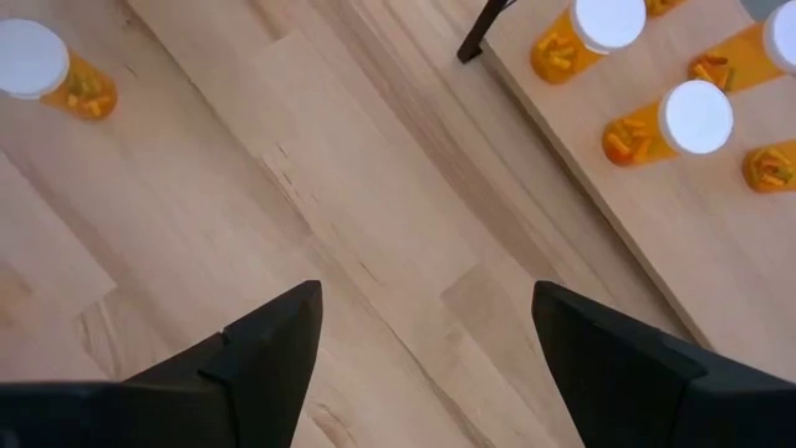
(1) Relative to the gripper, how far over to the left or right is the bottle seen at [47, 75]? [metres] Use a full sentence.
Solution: The lateral offset of the bottle seen at [47, 75] from the gripper fingertips is 0.221 m to the left.
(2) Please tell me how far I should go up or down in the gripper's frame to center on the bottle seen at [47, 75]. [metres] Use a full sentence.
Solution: The gripper's vertical error to the bottle seen at [47, 75], expressed in its own frame, is 0.057 m up.
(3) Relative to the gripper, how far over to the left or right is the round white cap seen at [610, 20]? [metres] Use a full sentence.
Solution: The lateral offset of the round white cap seen at [610, 20] from the gripper fingertips is 0.117 m to the right.
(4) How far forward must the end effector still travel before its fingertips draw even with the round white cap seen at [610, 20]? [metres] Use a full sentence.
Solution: Looking down the gripper's axis, the fingertips are behind the round white cap seen at [610, 20] by 0.169 m.
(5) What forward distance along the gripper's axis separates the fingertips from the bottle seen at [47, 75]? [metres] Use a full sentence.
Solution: For the fingertips to be even with the bottle seen at [47, 75], the arm must advance 0.160 m.
